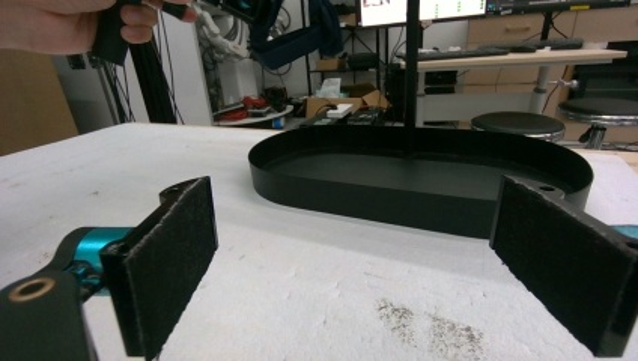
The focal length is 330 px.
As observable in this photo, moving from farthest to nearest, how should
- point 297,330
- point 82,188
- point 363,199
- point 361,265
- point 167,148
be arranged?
1. point 167,148
2. point 82,188
3. point 363,199
4. point 361,265
5. point 297,330

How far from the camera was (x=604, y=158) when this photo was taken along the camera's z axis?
330 mm

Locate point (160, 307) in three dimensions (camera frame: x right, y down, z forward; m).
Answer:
(-0.034, 0.027, 0.070)

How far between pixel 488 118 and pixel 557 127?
238 mm

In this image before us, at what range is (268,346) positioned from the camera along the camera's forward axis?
15.7 centimetres

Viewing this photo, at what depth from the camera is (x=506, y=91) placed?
2152mm

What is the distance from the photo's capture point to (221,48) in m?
2.581

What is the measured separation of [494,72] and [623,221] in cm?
229.2

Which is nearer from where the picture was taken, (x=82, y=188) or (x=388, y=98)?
(x=82, y=188)

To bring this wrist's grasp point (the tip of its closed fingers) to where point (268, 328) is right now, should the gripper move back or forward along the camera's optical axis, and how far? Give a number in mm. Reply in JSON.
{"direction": "forward", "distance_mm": 55}

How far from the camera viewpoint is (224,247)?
23.6cm

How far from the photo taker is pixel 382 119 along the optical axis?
7.460 feet

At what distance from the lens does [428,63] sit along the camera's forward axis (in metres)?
1.340

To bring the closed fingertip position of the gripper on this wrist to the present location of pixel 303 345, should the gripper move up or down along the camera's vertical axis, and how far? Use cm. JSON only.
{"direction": "down", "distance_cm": 7.3}

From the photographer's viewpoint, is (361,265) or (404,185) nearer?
(361,265)

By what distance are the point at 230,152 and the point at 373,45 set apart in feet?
10.016

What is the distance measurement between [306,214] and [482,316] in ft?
0.486

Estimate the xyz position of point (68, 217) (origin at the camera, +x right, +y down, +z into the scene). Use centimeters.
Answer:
(-23.1, 3.4, 29.9)

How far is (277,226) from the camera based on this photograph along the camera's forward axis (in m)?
0.257

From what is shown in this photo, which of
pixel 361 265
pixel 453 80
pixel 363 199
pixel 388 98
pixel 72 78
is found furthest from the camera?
pixel 388 98

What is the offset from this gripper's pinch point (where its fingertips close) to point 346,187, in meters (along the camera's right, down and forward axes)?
(0.013, -0.001, 0.138)

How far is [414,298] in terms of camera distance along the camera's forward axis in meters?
0.179

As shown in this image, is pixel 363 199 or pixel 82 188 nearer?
pixel 363 199

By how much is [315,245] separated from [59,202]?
0.927ft

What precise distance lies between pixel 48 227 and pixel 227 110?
2457 millimetres

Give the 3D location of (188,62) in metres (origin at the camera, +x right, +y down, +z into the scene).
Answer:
(-0.835, -0.759, 2.100)

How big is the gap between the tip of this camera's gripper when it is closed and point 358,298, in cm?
9.3
